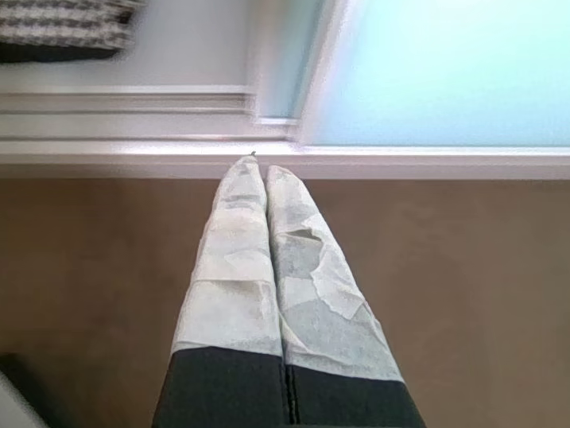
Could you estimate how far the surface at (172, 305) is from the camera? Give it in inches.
27.8 in
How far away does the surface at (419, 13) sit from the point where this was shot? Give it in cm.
43.5 cm
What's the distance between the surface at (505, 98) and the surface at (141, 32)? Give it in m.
0.482 m
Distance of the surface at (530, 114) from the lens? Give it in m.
0.626 m
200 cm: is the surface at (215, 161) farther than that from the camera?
Nope
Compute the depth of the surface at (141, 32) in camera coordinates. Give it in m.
0.719 m
